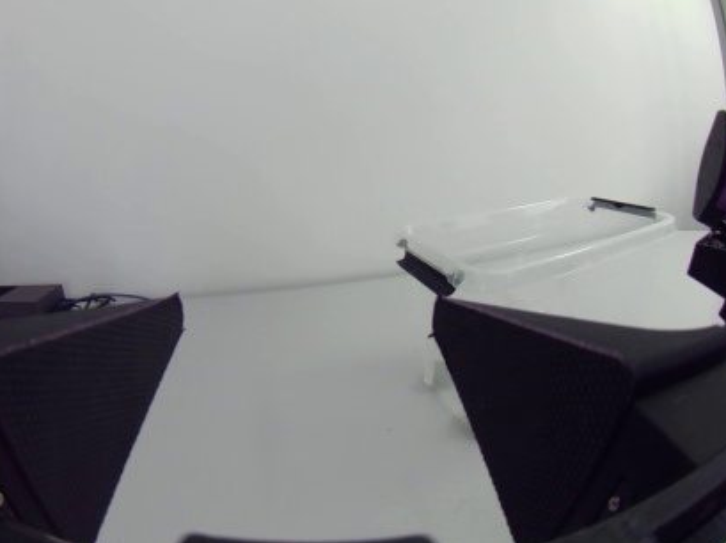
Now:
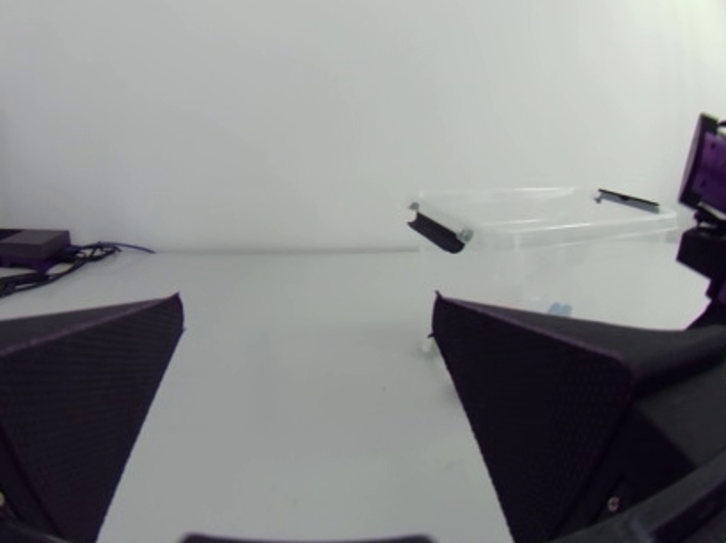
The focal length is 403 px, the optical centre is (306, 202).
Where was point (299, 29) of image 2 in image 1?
[272, 60]
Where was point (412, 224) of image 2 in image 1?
[402, 263]
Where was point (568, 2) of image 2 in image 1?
[544, 2]
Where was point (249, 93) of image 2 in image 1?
[228, 130]
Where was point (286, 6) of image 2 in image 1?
[257, 37]
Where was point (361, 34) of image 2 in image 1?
[336, 59]
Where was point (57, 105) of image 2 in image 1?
[38, 157]
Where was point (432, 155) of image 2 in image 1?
[419, 175]
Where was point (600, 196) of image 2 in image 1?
[594, 204]
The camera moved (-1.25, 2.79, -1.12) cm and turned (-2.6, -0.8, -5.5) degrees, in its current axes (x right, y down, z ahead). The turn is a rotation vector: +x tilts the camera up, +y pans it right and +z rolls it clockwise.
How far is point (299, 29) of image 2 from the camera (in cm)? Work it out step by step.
Match in image 1: (272, 60)
Lens distortion: too large to triangulate
Depth by eye ≈ 73.2 cm
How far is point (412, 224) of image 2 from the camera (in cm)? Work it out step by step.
Match in image 1: (402, 263)
Lens distortion: small
Without the rotation = (402, 263) rotated by (2.6, 0.8, 5.5) degrees = (402, 254)
Shift in y = 254 - 224 = 30 px
Pixels from centre = 254 - 202 = 52 px
Depth = (focal length × move down - pixels from centre × move ahead) / shift = (403 × 2.79 - 52 × (-1.12)) / 30 = (1124.37 - (-58.24)) / 30 = 1182.61 / 30 = 39.4 cm
